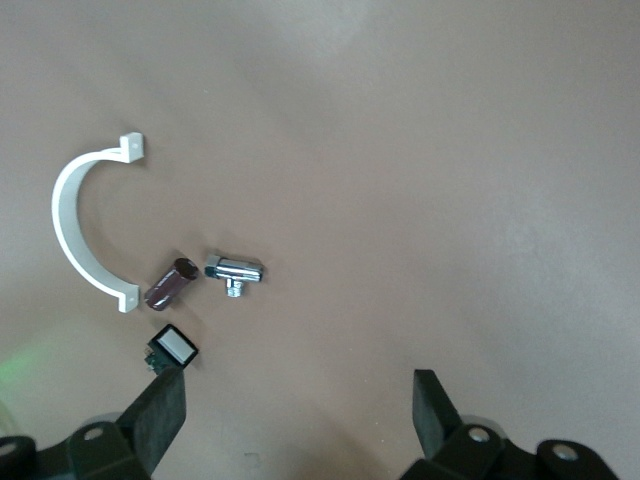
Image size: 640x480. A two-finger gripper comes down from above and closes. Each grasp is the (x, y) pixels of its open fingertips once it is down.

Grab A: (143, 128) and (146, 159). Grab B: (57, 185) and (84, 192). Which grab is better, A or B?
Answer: B

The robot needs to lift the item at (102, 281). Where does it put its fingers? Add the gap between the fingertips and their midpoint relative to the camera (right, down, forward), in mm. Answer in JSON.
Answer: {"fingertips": [[112, 139], [114, 169]], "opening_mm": 30, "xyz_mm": [-216, -92, 396]}

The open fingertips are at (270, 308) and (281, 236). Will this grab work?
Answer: No

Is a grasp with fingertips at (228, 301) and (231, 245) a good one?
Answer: Yes

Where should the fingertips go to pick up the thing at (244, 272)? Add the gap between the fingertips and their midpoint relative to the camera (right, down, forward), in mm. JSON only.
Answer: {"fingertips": [[234, 300], [239, 251]], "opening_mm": 58, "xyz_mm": [-92, 34, 414]}

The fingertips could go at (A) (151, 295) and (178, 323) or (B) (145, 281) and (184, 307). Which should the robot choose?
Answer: B

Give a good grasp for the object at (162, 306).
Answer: [[159, 267], [190, 297]]

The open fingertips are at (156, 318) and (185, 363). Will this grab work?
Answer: Yes

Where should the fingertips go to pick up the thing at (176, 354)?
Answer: [[152, 322], [175, 364]]

